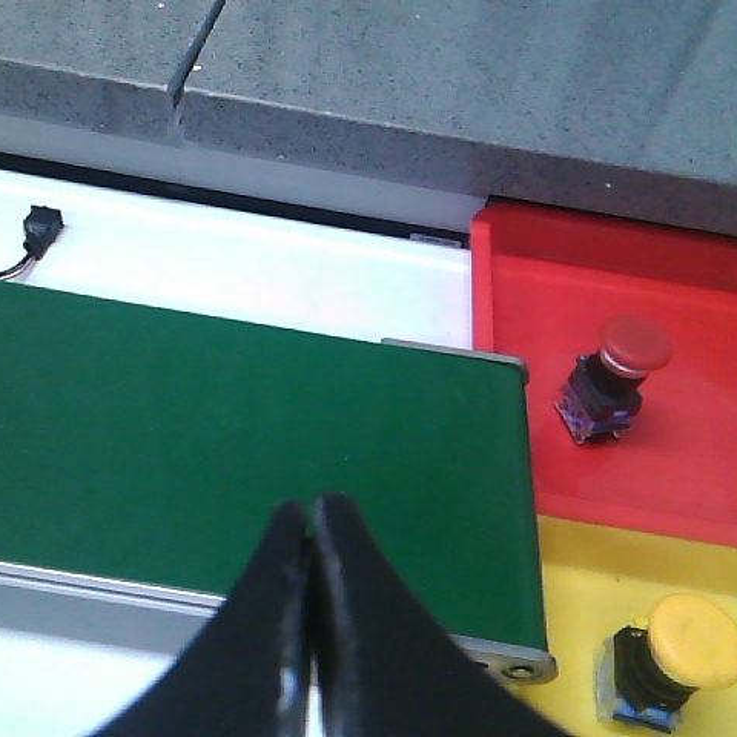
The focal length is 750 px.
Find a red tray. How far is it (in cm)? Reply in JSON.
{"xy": [707, 461], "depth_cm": 43.6}
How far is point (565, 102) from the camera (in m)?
0.517
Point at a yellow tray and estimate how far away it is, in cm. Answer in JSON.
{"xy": [605, 575], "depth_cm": 38.1}
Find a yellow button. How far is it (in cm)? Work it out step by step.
Location: (697, 644)
Edge pixels: (697, 596), (697, 687)
Apparent size = 687 - 596 = 91 px
Real size ~ 3.4 cm
Distance from the camera = focal length * real size / apparent size = 750 * 3.4 / 91 = 28.0 cm
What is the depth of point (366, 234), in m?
0.549
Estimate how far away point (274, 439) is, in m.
0.341
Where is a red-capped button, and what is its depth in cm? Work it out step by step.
Location: (636, 341)
Edge pixels: (602, 343), (670, 343)
Apparent size = 670 - 602 = 68 px
Real size ~ 3.4 cm
Distance from the camera = focal length * real size / apparent size = 750 * 3.4 / 68 = 37.5 cm
